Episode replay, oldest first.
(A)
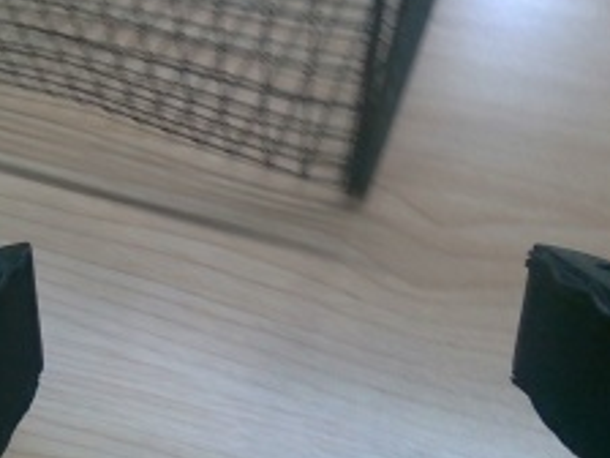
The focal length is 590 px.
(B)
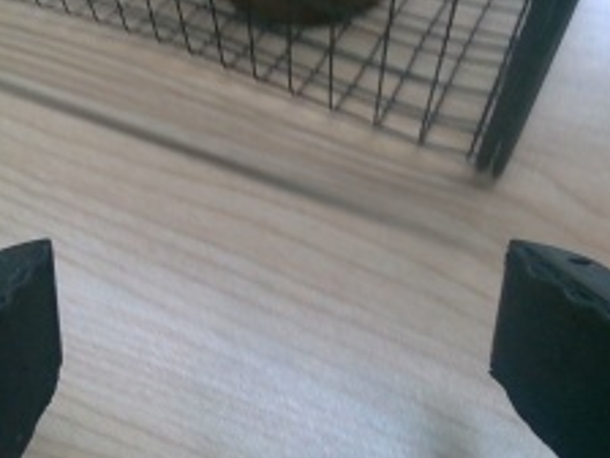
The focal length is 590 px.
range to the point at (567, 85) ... 7.2 inches
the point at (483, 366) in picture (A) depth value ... 6.5 inches
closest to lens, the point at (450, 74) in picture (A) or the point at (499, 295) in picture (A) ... The point at (499, 295) in picture (A)
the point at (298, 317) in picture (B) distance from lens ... 5.4 inches
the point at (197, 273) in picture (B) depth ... 5.7 inches
